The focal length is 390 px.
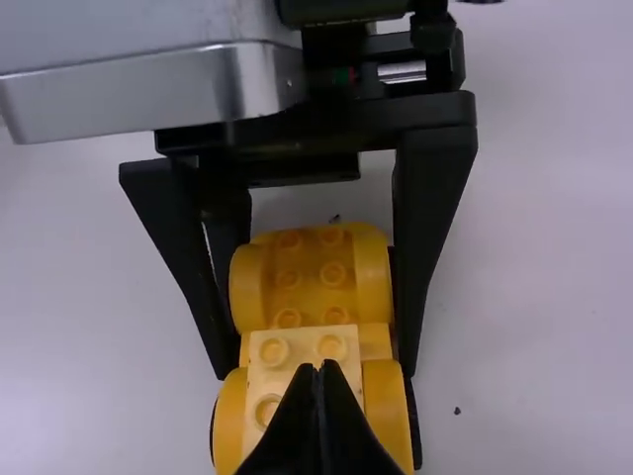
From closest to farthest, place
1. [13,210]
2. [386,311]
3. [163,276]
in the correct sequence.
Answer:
[386,311]
[163,276]
[13,210]

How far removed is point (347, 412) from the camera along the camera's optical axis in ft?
0.222

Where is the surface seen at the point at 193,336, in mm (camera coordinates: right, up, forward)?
(-52, -39, 161)

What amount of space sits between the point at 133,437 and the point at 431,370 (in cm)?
11.3

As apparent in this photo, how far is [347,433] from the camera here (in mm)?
61

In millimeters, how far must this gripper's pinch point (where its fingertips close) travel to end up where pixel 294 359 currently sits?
23

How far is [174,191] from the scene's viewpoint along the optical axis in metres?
0.113

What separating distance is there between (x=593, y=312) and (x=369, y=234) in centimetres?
8.7

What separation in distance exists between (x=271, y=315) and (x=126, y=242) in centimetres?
10.5

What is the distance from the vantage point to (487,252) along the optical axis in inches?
6.24

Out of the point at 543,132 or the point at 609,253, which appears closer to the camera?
the point at 609,253

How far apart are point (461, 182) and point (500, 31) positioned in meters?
0.189

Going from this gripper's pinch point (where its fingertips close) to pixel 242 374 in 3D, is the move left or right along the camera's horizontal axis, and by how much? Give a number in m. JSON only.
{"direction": "left", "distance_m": 0.024}

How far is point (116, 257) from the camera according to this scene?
0.190 meters

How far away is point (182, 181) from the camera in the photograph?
11.3 centimetres

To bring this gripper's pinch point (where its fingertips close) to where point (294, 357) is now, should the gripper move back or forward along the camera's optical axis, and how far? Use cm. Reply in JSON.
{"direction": "forward", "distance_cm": 2.2}

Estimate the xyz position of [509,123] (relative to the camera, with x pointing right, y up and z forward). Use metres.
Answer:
(0.097, 0.060, 0.194)

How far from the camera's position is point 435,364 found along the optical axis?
5.47 inches

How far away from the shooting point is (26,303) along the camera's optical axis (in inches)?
7.29

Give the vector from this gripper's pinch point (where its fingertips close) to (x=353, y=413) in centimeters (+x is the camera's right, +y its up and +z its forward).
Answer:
(0.6, 0.5, -2.8)

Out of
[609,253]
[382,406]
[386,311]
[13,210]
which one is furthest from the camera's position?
[13,210]

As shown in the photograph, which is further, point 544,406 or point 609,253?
point 609,253

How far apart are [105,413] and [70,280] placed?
72mm

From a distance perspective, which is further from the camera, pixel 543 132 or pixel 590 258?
pixel 543 132

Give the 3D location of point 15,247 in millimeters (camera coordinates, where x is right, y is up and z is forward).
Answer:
(-162, -3, 206)

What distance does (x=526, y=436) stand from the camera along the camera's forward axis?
0.402ft

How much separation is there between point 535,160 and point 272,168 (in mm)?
123
